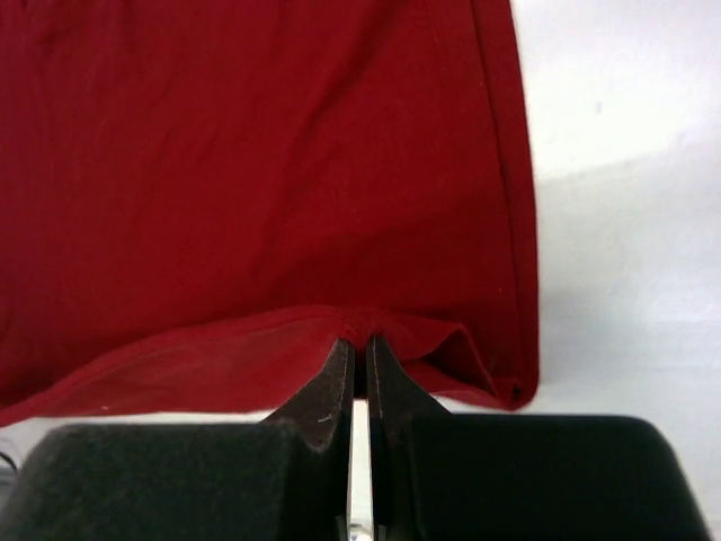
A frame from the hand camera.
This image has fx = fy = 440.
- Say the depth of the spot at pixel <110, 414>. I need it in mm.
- 397 millimetres.
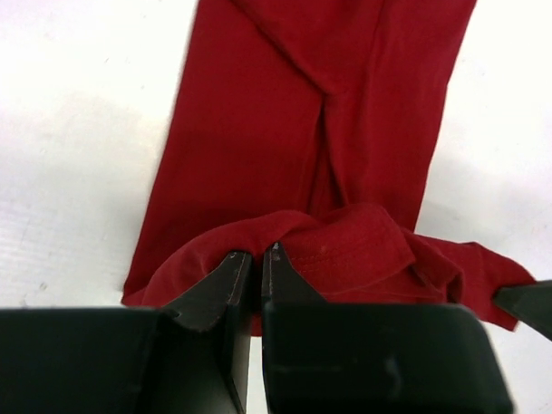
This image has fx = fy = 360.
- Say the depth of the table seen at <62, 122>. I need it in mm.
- 215 millimetres.
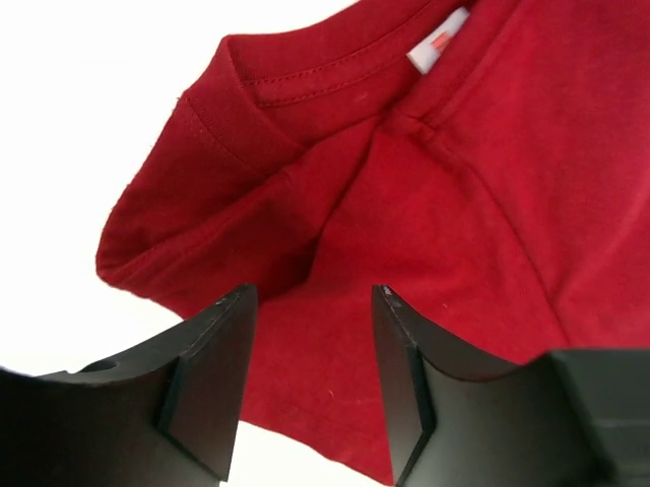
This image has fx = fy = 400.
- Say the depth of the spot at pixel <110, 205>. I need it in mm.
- 158 millimetres.
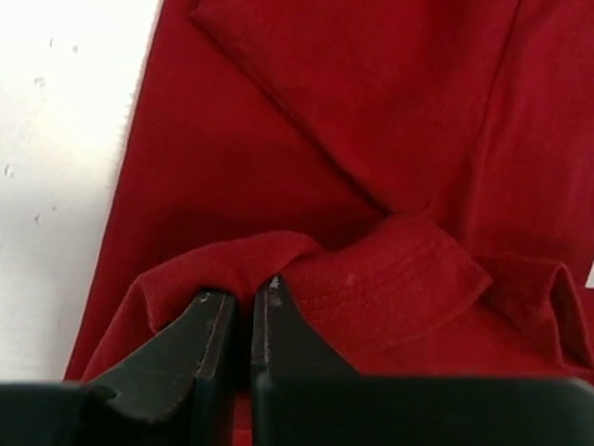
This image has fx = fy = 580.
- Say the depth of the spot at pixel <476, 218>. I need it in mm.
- 250 millimetres.
